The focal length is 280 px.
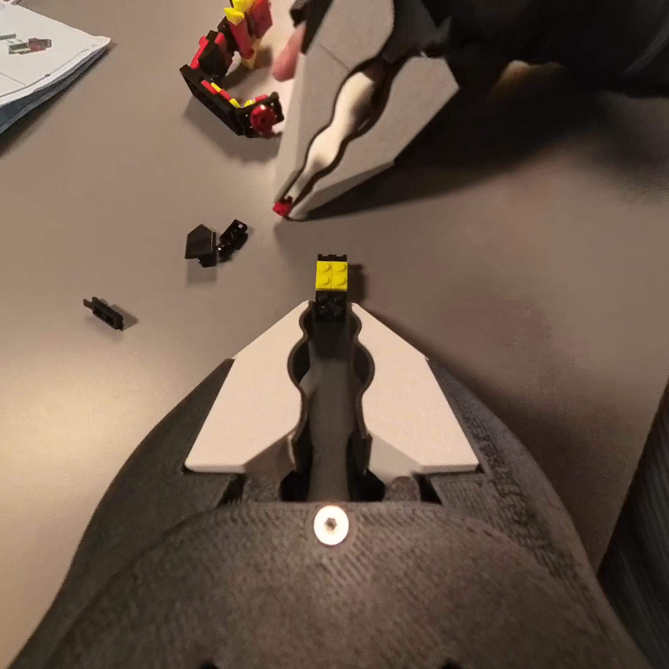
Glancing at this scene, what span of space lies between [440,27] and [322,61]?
0.06 m

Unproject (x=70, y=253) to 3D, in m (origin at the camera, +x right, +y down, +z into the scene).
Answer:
(-0.146, -0.045, 0.155)

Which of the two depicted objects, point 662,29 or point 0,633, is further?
point 662,29

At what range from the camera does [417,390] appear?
0.274 feet

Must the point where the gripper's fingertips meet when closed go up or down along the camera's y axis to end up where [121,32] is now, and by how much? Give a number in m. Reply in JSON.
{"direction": "up", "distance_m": 0.207}

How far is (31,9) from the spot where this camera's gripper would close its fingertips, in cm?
32.3

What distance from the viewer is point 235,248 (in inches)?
6.39

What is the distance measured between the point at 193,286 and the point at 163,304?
1.8 cm

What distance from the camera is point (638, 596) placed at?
0.468 feet

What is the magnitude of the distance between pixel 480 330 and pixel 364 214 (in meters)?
0.10

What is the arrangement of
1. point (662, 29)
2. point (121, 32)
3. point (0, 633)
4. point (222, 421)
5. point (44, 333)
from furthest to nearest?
point (121, 32)
point (662, 29)
point (44, 333)
point (0, 633)
point (222, 421)

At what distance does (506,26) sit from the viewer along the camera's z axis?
4.76 inches

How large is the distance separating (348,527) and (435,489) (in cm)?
2.2

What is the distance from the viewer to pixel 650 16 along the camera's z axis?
6.66 inches

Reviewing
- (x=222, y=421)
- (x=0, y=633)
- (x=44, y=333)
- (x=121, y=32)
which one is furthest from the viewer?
(x=121, y=32)

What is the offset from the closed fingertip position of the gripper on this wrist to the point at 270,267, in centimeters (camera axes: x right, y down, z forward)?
(-3.7, -2.3, 0.8)

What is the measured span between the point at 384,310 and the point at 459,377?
0.175ft

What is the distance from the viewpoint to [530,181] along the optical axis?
0.19 metres

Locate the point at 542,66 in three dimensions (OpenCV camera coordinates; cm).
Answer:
(16.9, -21.8, 22.8)

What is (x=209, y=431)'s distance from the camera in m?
0.07

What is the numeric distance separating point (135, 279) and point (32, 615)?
14.7 cm

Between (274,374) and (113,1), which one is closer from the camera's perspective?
(274,374)

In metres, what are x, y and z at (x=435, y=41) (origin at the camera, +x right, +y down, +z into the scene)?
(0.047, -0.135, 0.130)

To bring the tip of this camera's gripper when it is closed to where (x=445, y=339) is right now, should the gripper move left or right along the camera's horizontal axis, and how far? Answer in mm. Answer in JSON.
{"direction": "right", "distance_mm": 60}

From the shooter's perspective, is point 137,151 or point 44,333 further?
point 137,151

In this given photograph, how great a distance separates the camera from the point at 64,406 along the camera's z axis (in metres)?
0.13

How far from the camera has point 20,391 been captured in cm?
13.3
